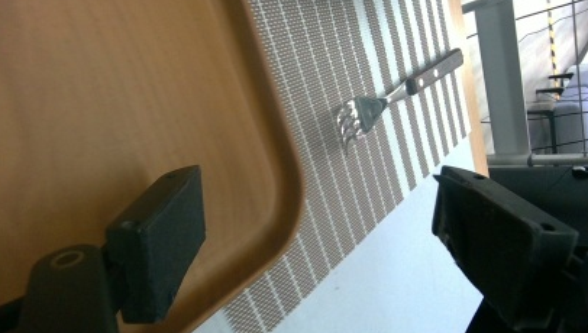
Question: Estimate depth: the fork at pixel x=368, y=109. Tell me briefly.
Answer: In this image, the depth of the fork at pixel x=368, y=109 is roughly 20.3 centimetres.

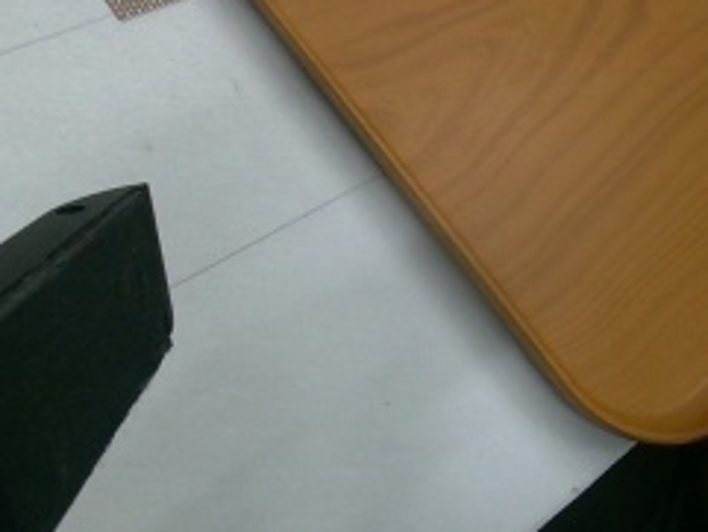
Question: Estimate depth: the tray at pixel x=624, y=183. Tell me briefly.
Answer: In this image, the depth of the tray at pixel x=624, y=183 is roughly 19.9 centimetres.

